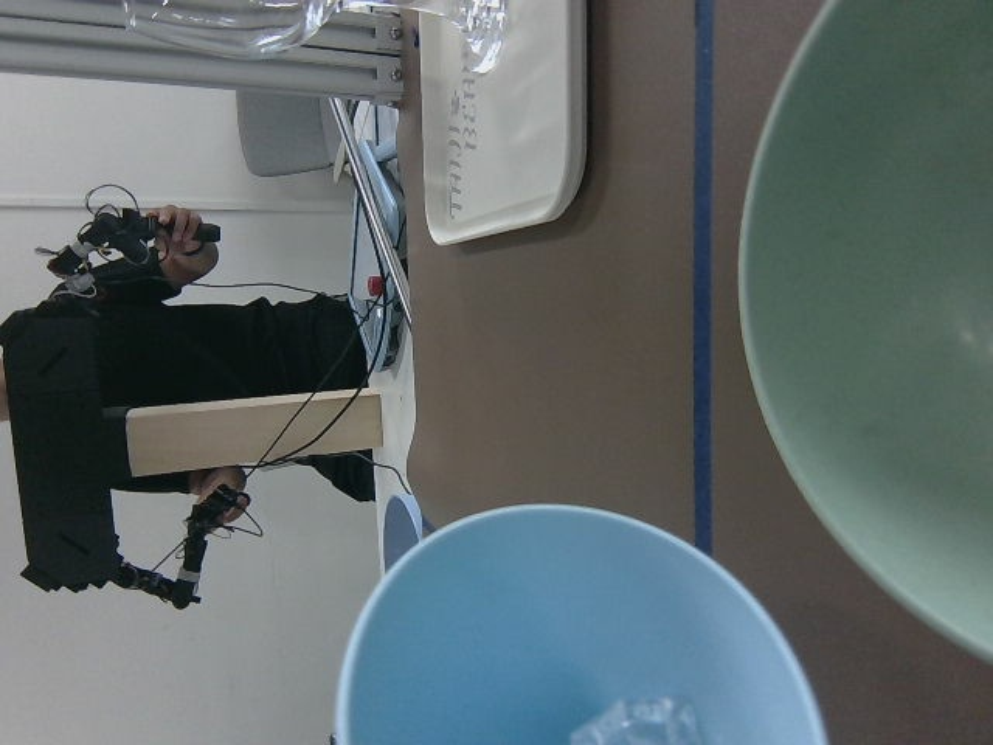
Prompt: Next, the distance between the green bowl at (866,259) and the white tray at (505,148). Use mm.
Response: About 286 mm apart.

